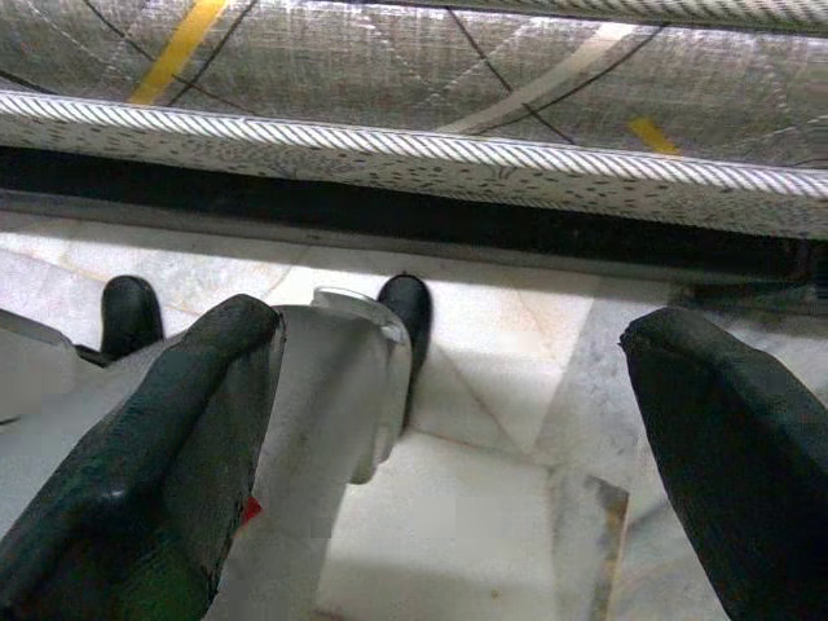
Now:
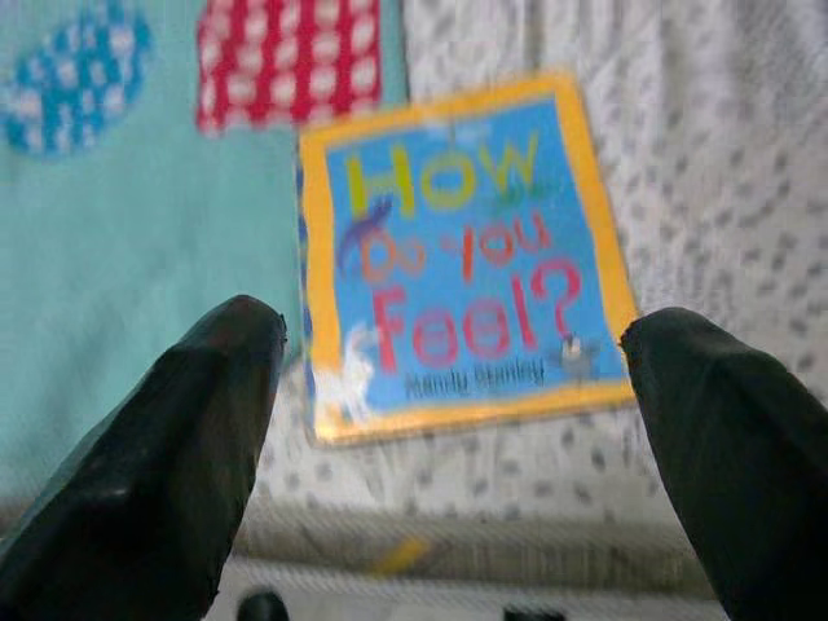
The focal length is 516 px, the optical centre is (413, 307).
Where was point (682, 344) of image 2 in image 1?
on the gripper
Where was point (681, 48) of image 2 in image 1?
out of view
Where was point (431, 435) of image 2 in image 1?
out of view
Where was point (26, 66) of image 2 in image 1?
out of view
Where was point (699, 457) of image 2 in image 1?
on the gripper
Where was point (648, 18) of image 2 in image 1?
out of view
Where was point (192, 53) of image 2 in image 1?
out of view
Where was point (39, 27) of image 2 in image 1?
out of view
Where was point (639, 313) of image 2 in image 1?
out of view
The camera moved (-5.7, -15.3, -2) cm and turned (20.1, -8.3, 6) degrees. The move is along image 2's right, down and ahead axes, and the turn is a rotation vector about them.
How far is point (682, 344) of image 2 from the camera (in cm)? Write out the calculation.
Match in image 1: it moves with the camera, so can't triangulate
Estimated depth ≈ 8.2 cm
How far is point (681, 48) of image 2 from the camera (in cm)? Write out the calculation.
Match in image 1: out of view, so can't triangulate
Estimated depth ≈ 29.4 cm
